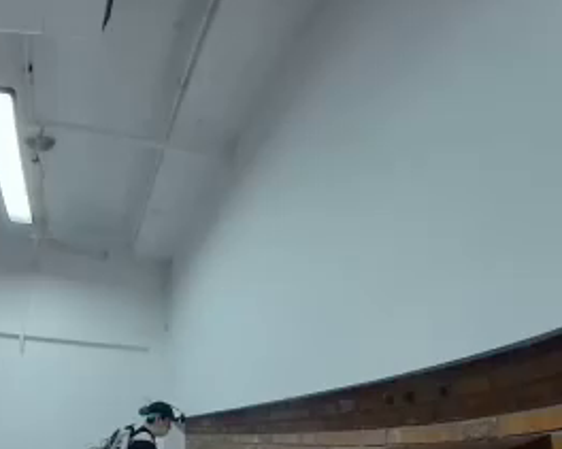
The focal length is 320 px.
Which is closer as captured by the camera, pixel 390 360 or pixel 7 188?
pixel 390 360

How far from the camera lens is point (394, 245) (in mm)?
906

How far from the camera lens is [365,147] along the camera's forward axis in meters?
1.101

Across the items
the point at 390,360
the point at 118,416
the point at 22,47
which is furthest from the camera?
the point at 118,416

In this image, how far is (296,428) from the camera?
1.225 meters

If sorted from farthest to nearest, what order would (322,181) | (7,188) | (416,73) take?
(7,188) → (322,181) → (416,73)

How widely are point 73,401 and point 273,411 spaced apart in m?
2.097

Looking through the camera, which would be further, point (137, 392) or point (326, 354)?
point (137, 392)

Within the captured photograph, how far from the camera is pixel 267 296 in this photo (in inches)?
56.91

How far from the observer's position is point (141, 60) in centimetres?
180.4

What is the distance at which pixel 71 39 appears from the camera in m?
1.582

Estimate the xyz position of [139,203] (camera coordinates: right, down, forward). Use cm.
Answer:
(-126.9, -24.1, 281.5)

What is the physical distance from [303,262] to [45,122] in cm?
174.2

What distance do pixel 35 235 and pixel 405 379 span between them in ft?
10.517

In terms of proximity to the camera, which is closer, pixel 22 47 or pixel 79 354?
pixel 22 47

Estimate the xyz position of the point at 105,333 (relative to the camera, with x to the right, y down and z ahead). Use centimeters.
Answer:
(-171.2, 101.5, 270.9)

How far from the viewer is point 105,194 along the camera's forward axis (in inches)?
103.97

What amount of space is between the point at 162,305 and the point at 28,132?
2.184m

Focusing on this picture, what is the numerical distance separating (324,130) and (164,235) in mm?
2154

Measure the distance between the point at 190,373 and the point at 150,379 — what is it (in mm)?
845

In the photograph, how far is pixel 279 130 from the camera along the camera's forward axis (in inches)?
65.98

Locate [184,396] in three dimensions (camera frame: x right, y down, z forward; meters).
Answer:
(-0.729, 1.345, 2.197)

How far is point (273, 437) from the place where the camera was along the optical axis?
4.397 feet
